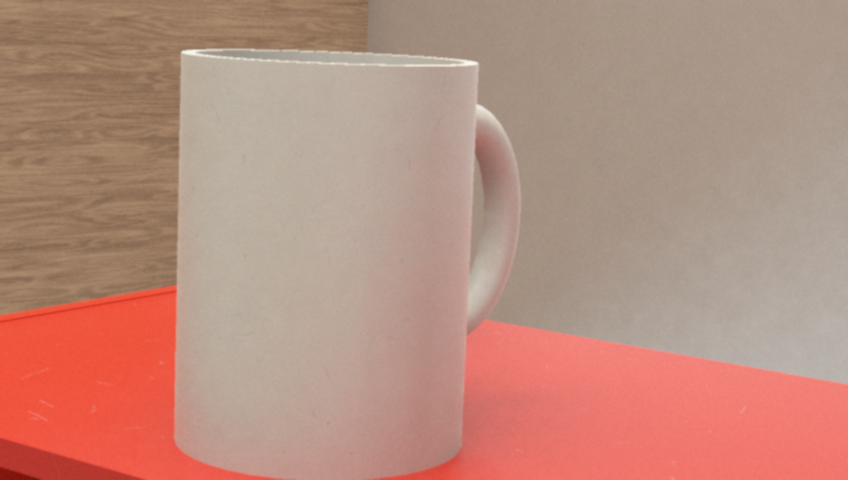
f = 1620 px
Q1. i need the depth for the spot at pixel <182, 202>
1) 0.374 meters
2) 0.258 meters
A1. 1)

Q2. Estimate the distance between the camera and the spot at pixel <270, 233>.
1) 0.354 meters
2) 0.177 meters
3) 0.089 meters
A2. 1)

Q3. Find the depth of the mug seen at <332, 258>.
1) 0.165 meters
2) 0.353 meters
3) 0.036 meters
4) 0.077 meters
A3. 2)

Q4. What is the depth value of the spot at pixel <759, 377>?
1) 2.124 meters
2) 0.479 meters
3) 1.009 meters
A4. 2)

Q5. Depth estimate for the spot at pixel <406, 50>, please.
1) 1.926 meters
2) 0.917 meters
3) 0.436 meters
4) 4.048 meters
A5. 4)

